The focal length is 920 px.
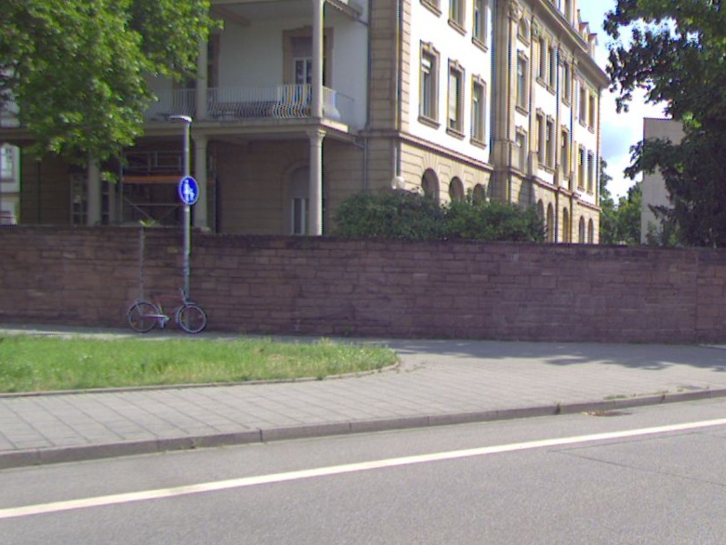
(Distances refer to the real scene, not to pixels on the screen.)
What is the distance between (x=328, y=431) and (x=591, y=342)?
39.5 ft

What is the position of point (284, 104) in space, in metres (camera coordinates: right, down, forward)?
(-2.60, -5.65, 33.54)

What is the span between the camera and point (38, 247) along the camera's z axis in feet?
75.9

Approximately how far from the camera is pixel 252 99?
35.9 m

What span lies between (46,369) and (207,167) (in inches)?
996

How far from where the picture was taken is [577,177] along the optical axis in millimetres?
60441

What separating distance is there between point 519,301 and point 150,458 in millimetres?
13704

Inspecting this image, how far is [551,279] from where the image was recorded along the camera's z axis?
829 inches

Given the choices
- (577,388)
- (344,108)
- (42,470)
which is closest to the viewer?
(42,470)

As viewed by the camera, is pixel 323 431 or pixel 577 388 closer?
pixel 323 431

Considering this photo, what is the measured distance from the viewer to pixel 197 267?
861 inches

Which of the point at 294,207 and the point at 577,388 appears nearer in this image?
the point at 577,388

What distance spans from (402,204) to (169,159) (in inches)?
706

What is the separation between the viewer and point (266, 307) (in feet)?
70.9

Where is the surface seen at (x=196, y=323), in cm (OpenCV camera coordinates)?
(-367, 111, 2192)

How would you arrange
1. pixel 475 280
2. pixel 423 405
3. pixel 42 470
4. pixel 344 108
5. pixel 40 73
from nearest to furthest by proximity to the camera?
pixel 42 470, pixel 423 405, pixel 475 280, pixel 40 73, pixel 344 108

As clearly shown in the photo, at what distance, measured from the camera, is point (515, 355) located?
17043 mm

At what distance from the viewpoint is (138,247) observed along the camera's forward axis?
876 inches

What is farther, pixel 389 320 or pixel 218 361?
pixel 389 320

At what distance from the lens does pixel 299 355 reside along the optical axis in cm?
1535

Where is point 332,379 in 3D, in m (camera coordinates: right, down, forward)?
(-0.39, 1.43, 13.05)

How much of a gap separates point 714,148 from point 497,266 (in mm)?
6652

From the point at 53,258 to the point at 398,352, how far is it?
32.1 feet
